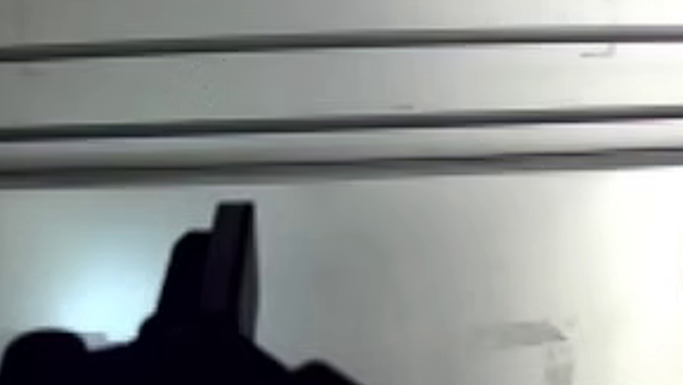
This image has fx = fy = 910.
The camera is 19.4 inches above the table.
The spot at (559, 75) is 0.0 inches above the table.
